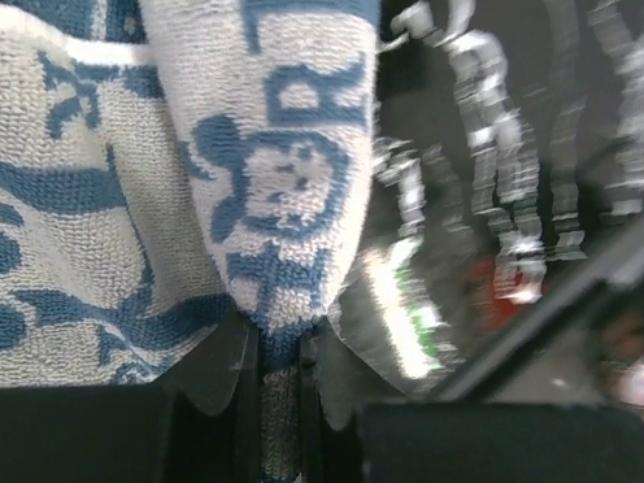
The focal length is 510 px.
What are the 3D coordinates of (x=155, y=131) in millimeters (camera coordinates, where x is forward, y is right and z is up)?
(124, -42, 27)

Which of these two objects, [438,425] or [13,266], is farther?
[13,266]

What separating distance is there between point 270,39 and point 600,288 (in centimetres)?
28.2

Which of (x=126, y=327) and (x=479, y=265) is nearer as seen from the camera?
(x=126, y=327)

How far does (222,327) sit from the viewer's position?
0.109 m

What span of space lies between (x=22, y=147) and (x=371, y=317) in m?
0.144

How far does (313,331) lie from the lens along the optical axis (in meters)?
0.109

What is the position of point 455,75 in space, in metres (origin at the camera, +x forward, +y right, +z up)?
(0.191, 0.049, 0.062)

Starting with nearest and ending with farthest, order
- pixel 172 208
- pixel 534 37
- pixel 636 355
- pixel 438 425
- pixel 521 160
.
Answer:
pixel 438 425, pixel 172 208, pixel 534 37, pixel 521 160, pixel 636 355

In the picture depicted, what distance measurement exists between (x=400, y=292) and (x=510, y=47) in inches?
4.20

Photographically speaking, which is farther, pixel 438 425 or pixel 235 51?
pixel 235 51

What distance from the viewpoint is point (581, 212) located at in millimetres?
271

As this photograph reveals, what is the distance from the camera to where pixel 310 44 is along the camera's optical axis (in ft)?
0.336

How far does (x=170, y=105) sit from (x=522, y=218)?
18.5cm

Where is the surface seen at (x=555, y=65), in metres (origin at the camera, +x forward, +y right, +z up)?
(0.221, 0.099, 0.075)

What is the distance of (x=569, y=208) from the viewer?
26.3 cm

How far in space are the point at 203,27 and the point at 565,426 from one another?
0.097 metres

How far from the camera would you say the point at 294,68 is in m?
0.103

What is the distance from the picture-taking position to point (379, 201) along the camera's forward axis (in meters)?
0.191

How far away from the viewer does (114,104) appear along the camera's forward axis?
118 mm

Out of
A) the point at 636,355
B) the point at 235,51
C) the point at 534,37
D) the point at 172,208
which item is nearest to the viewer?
the point at 235,51

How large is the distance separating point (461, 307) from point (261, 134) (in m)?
0.164

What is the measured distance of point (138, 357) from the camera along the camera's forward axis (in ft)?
0.461
